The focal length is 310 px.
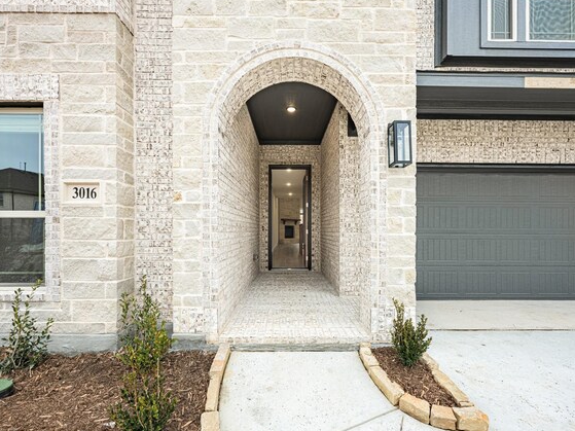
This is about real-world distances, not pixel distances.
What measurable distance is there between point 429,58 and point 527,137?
2434mm

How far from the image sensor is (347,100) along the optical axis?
3533 millimetres

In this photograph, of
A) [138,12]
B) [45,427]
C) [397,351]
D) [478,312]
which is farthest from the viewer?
[478,312]

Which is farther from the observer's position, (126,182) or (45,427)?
(126,182)

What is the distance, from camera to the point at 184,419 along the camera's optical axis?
2.12 meters

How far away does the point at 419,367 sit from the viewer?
2725mm

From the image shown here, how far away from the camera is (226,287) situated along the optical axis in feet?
11.9

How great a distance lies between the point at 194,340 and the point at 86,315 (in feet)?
3.57

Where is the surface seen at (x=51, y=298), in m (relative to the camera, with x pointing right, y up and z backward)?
(-2.32, -0.82, -3.04)

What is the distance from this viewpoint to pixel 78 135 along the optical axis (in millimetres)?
3053

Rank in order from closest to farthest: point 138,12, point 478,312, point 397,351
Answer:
1. point 397,351
2. point 138,12
3. point 478,312

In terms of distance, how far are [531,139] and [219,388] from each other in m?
5.56

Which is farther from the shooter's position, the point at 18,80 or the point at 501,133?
the point at 501,133

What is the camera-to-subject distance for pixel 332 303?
4.41m

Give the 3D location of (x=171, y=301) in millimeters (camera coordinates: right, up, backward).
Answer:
(-1295, -963, -3434)

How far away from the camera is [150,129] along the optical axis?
133 inches

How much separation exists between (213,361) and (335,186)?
3.58 m

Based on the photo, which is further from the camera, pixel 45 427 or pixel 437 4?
pixel 437 4

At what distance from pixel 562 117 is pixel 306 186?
496 centimetres

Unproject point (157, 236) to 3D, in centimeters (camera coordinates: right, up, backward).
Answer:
(-143, -23, -341)

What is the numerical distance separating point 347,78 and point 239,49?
1163 millimetres

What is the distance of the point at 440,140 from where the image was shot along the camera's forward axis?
475 cm

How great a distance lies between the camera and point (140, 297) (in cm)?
338
